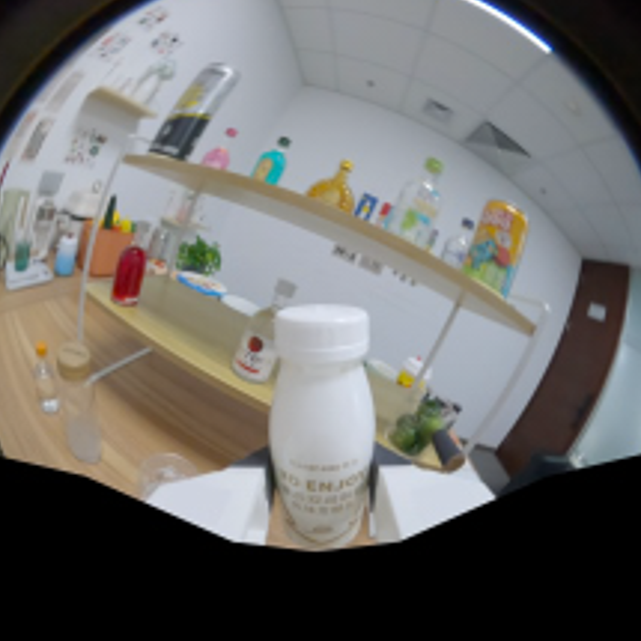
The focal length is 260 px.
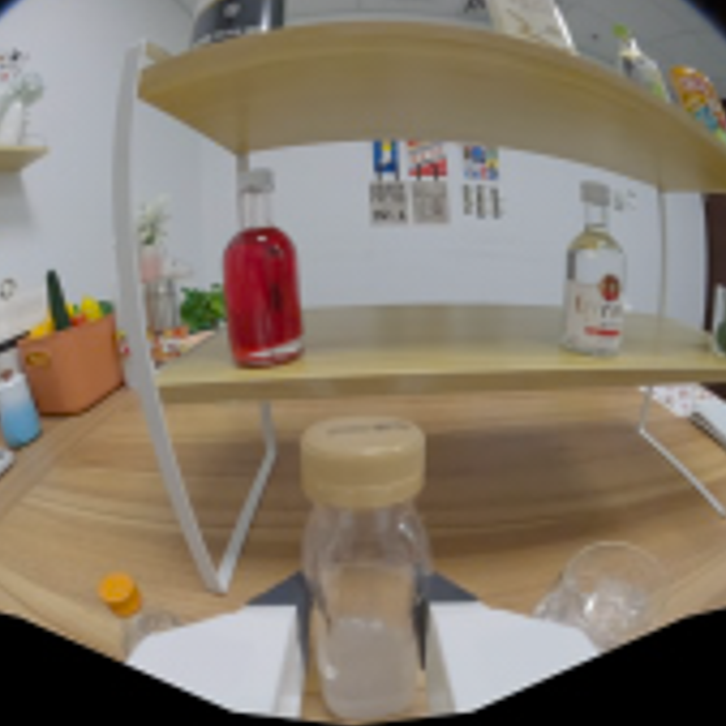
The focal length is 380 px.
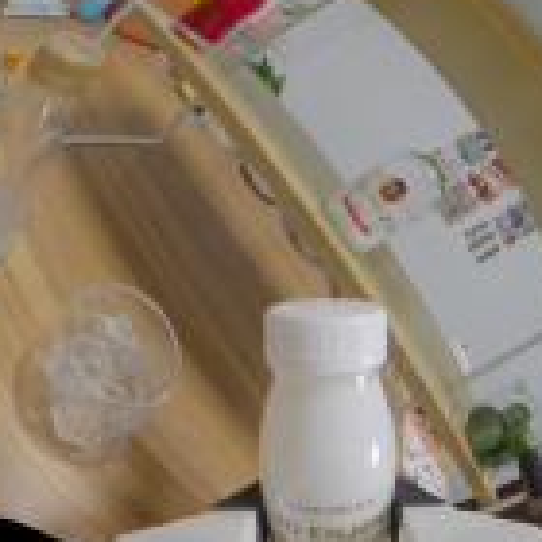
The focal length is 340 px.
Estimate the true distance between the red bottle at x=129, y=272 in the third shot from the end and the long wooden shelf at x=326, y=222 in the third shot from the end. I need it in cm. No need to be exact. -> 22 centimetres
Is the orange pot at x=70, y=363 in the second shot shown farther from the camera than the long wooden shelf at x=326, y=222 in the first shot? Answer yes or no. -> Yes
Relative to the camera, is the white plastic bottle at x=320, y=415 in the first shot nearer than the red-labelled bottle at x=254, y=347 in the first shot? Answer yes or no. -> Yes
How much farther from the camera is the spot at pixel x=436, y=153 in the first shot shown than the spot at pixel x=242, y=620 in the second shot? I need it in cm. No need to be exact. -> 167 centimetres
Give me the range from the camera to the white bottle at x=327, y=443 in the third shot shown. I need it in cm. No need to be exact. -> 8 centimetres
